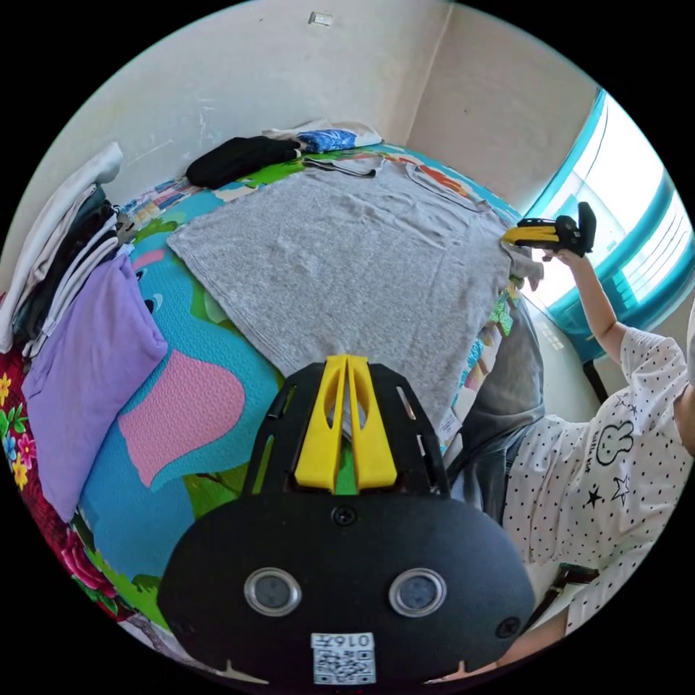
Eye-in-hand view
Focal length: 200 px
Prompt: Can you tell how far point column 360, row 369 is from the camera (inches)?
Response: I'd say 4 inches.

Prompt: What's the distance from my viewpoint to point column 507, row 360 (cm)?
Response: 43 centimeters, roughly.

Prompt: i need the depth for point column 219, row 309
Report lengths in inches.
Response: Looks like 8 inches.

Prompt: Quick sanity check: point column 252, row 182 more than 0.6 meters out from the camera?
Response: No.

